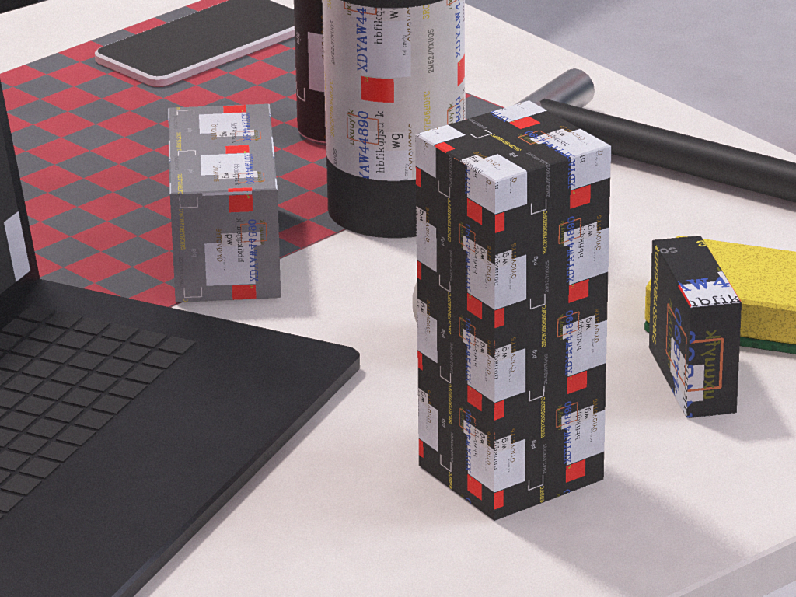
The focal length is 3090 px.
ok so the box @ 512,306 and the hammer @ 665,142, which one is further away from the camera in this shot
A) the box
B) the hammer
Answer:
B)
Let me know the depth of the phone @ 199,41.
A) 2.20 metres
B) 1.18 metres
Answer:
A)
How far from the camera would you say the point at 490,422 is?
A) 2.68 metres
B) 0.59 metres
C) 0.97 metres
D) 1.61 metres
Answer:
D)
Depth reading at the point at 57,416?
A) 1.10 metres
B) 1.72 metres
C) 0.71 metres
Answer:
B)
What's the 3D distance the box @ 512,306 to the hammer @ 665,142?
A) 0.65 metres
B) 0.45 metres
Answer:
B)
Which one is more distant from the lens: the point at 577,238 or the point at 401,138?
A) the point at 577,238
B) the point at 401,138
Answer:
B)
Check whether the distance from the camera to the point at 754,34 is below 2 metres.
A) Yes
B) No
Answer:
B)
